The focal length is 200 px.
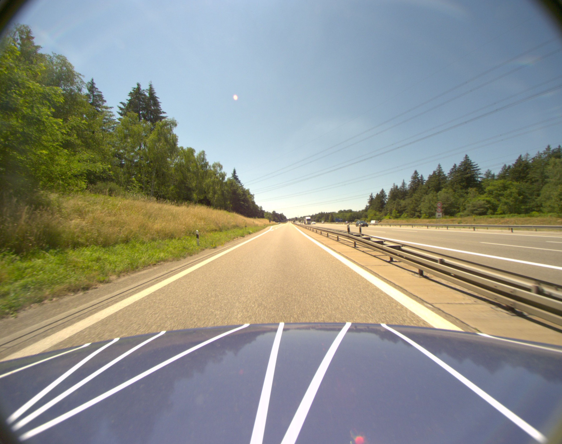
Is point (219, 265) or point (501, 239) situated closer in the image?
point (219, 265)

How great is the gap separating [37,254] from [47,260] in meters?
0.37

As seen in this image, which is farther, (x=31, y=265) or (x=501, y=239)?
(x=501, y=239)

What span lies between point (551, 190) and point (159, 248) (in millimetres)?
84654

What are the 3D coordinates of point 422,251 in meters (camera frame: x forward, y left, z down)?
(9.95, -7.05, 1.38)

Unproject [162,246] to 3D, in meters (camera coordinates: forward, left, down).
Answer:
(9.71, 5.90, 1.08)

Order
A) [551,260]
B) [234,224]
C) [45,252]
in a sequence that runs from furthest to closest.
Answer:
[234,224] > [551,260] > [45,252]

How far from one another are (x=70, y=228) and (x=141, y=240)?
2713 millimetres

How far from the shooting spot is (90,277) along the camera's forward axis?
5331mm

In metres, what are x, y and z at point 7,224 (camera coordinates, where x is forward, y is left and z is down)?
(5.49, 7.63, 0.01)

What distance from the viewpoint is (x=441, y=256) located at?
27.9 feet

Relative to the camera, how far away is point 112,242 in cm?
761

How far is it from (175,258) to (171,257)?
0.59 feet

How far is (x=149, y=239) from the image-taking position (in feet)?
31.2

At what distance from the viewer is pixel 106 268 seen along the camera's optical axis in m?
5.94

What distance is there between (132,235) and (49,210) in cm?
257

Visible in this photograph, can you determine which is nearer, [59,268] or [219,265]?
[59,268]

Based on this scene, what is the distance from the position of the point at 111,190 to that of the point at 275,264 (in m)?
17.5

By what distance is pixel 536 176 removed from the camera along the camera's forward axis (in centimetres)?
7980

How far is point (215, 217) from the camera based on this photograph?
22004 mm

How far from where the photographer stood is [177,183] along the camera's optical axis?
116 feet

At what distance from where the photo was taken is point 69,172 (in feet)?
36.0

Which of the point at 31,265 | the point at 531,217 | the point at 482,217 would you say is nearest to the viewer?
the point at 31,265
